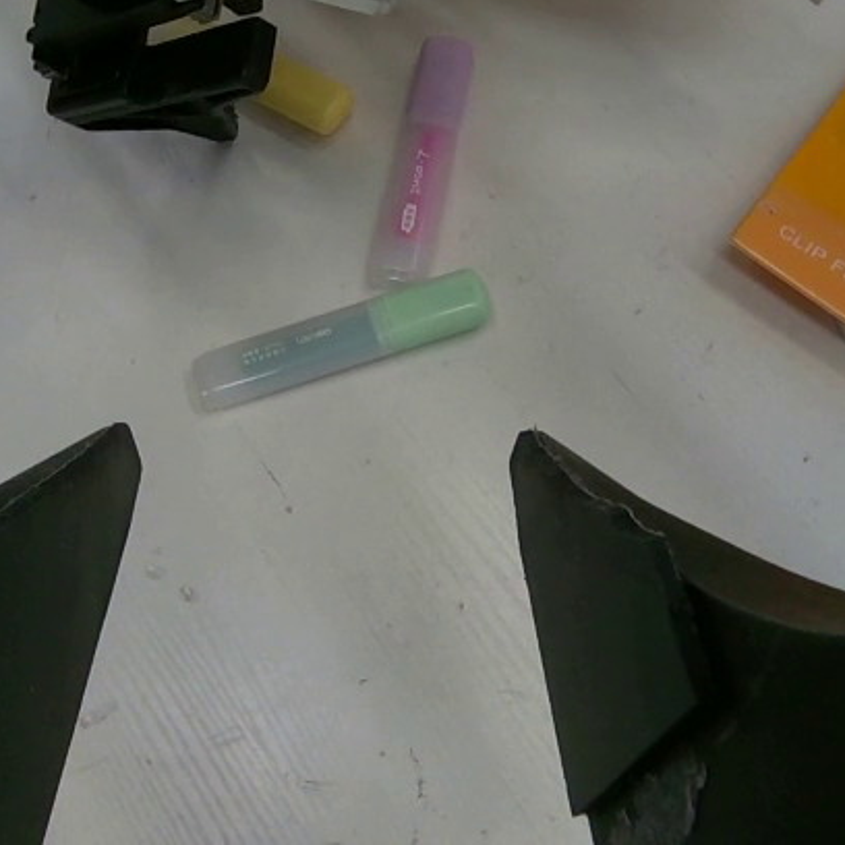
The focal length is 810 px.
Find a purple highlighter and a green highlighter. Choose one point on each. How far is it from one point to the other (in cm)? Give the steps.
Purple highlighter: pixel (419, 187), depth ~ 33.4 cm
Green highlighter: pixel (442, 307), depth ~ 31.4 cm
Difference across the image ~ 5.1 cm
Depth difference = 33.4 - 31.4 = 2.0 cm
Total distance = sqrt(difference across the image**2 + depth difference**2) = sqrt(5.1**2 + 2.0**2) = 5.5 cm
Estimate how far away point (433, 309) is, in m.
0.315
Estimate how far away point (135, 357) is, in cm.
33.3
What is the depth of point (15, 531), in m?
0.098
